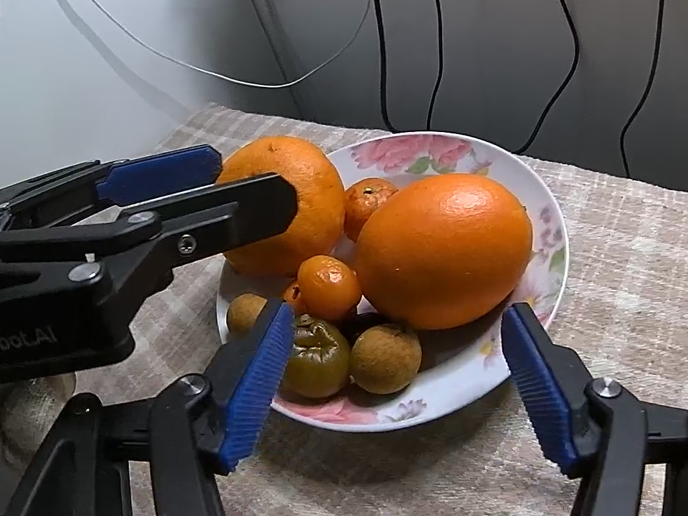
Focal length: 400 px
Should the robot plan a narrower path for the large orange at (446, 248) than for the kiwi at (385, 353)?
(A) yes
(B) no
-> (B) no
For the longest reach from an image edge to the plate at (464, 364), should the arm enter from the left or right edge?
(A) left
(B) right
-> (A) left
